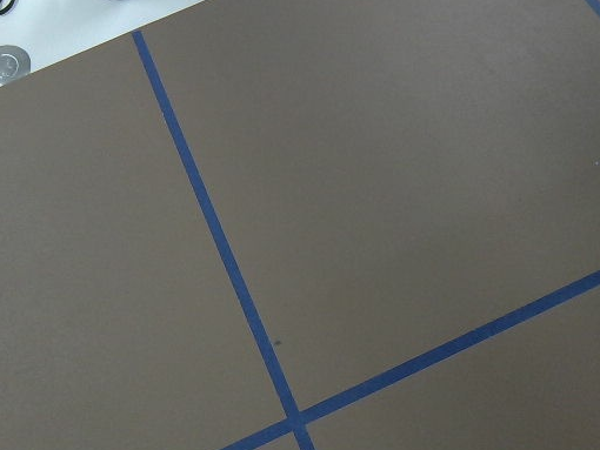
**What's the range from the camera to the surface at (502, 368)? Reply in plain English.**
Measured from the camera, the surface at (502, 368) is 41.4 centimeters away.

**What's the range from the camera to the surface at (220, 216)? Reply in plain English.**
Measured from the camera, the surface at (220, 216) is 47.5 centimeters away.

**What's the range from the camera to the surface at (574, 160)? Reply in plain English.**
Measured from the camera, the surface at (574, 160) is 46.2 centimeters away.

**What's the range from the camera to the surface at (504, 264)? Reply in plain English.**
Measured from the camera, the surface at (504, 264) is 43.9 centimeters away.

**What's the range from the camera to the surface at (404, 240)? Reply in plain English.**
Measured from the camera, the surface at (404, 240) is 45.4 centimeters away.

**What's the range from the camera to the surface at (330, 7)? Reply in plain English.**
Measured from the camera, the surface at (330, 7) is 53.6 centimeters away.

